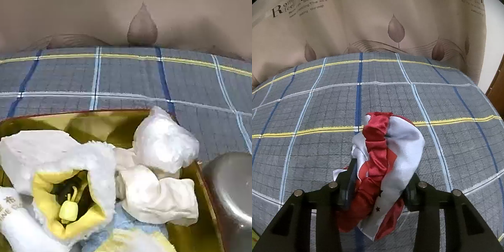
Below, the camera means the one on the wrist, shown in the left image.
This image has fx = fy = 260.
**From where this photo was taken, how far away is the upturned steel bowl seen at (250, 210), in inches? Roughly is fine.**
About 8 in.

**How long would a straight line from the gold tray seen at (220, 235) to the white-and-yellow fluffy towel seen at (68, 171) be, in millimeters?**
About 114 mm.

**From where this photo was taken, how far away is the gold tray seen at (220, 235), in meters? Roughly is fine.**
About 0.16 m.

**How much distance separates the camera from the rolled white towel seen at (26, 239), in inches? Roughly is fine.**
About 6 in.

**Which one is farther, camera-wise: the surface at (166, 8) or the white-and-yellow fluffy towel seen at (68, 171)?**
The surface at (166, 8).

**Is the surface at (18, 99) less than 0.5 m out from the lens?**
Yes.

